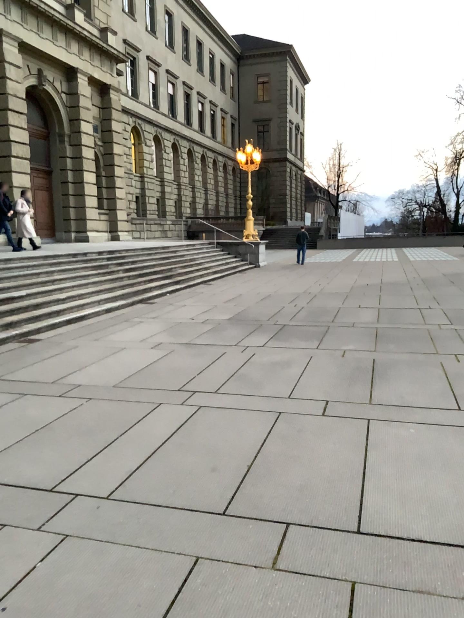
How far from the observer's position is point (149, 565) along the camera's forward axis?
8.11 ft

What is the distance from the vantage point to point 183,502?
9.96 feet

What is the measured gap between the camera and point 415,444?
3771mm

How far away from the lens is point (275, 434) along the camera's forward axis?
4.04 meters

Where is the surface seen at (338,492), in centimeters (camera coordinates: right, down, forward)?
(65, 115, 311)

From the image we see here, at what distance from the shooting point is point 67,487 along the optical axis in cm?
324

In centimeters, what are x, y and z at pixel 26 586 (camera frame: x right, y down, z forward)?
(-94, 130, 236)

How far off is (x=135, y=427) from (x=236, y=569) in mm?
2009

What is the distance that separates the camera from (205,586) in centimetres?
232

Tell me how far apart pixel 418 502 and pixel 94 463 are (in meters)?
2.11

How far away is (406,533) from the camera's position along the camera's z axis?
2.68 m

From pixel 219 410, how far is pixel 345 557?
224 centimetres

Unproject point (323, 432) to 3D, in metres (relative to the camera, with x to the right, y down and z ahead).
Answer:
(0.73, 1.02, 4.05)

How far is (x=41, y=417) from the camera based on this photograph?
452cm

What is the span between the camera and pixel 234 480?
3295mm
